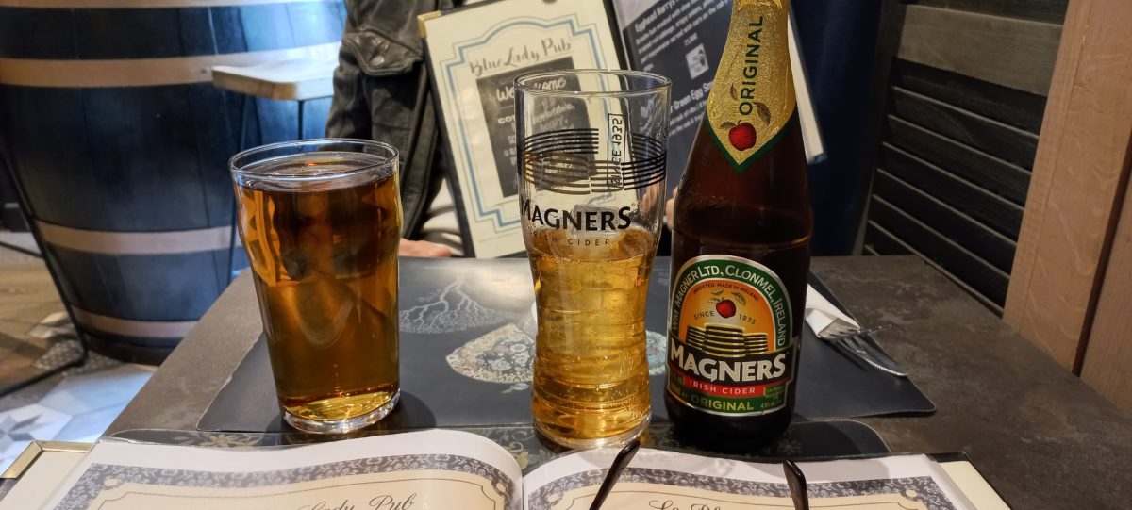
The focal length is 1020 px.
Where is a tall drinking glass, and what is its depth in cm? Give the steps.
Pixel: (590, 243)
Opposite edges: (587, 447), (593, 70)
Span in the image = sqrt((593 - 587)^2 + (447 - 70)^2) = 377 px
True span: about 19.0 cm
Depth = focal length * true span / span in the image = 1020 * 19.0 / 377 = 51.4 cm
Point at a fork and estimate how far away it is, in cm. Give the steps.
Pixel: (865, 353)
Opposite edges: (839, 337), (906, 377)
Span in the image = sqrt((906 - 839)^2 + (377 - 337)^2) = 78 px
True span: about 4.9 cm
Depth = focal length * true span / span in the image = 1020 * 4.9 / 78 = 64.1 cm
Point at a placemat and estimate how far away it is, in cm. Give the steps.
Pixel: (538, 448)
Opposite edges: (113, 436), (883, 442)
Span in the image = sqrt((883 - 113)^2 + (442 - 436)^2) = 770 px
True span: about 40.5 cm
Depth = focal length * true span / span in the image = 1020 * 40.5 / 770 = 53.6 cm
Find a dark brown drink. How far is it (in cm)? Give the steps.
Pixel: (324, 282)
Opposite edges: (311, 153), (343, 422)
Span in the image = sqrt((343 - 311)^2 + (422 - 153)^2) = 271 px
True span: about 14.2 cm
Depth = focal length * true span / span in the image = 1020 * 14.2 / 271 = 53.4 cm
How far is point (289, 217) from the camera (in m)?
0.516
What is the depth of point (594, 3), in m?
0.931
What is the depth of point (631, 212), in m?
0.513
